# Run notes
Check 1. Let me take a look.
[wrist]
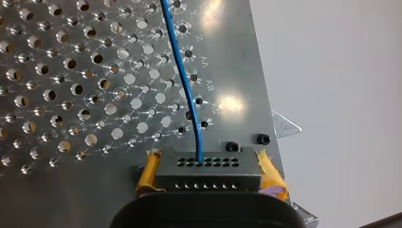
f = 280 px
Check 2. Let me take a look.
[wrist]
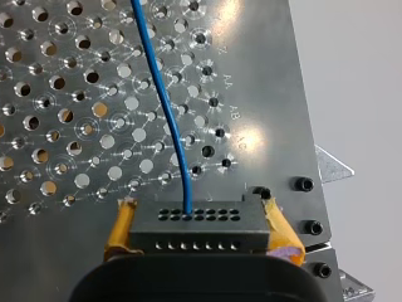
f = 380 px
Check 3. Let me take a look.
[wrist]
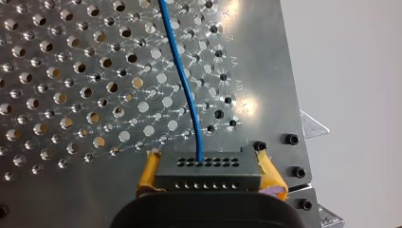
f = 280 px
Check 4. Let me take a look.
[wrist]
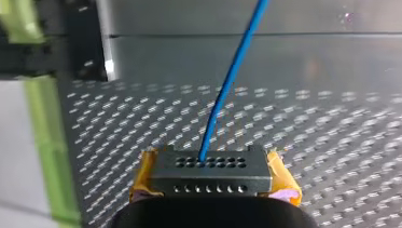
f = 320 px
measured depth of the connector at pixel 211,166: 4.6 inches
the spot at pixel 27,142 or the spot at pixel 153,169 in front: the spot at pixel 153,169
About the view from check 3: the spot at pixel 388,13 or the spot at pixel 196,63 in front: the spot at pixel 196,63
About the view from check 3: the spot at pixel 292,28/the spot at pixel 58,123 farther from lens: the spot at pixel 292,28
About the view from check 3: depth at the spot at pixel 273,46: 9.6 inches
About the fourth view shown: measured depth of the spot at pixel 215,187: 4.4 inches
